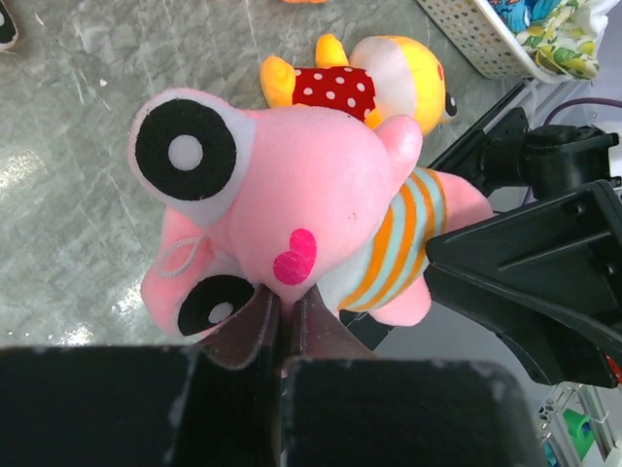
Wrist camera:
Prompt: Say how far pixel (388,123) is from the pink striped toy at pixel (292,195).
A) 3 inches
B) 5 inches
Response: A

Prompt: Work out how far pixel (497,69) is from pixel (261,179).
A) 33 inches
B) 11 inches
C) 19 inches
Response: C

Prompt: Estimate the distance that separates pixel (564,233) and pixel (190,81).
A) 23 inches
B) 12 inches
Response: B

